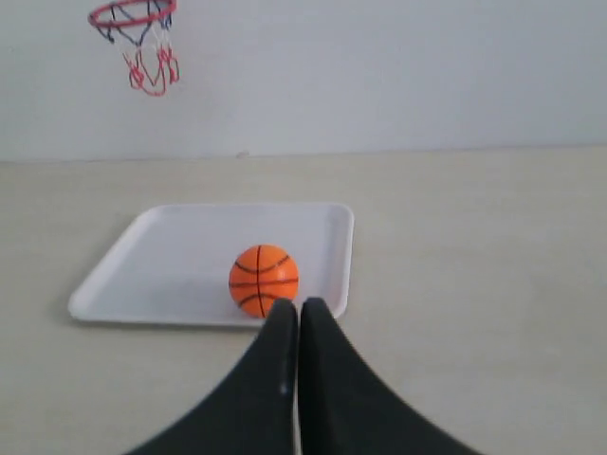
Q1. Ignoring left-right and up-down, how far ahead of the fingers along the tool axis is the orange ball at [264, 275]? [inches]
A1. 9.3 in

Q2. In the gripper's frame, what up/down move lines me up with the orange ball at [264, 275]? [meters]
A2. Down 0.112 m

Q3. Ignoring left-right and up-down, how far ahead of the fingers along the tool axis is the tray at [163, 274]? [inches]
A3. 12.9 in

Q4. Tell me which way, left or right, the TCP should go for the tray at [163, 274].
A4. Left

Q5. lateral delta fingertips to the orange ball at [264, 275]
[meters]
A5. Left 0.028 m

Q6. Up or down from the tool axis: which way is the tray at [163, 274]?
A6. Down

